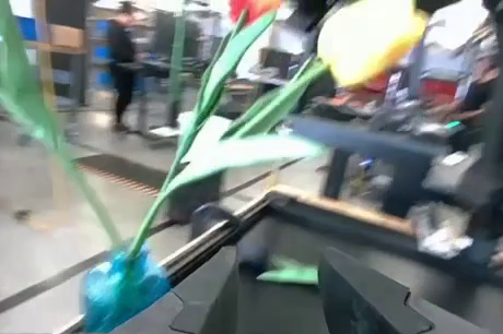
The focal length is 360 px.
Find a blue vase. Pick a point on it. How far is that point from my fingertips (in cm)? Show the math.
Where the fingertips would meet: at (280, 261), depth ≈ 11.0 cm
Blue vase: at (123, 286), depth ≈ 25.5 cm
Forward = object depth - fingertip depth = 25.5 - 11.0 = 14.5 cm
Right of the fingertips ≈ -10.0 cm
Down from the fingertips ≈ 4.4 cm
Straight-line distance = sqrt(forward^2 + right^2 + down^2) = sqrt(14.5^2 + (-10.0)^2 + 4.4^2) = 18.2 cm
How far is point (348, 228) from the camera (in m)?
0.628
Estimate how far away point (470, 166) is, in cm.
54.0
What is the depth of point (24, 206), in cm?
240.2
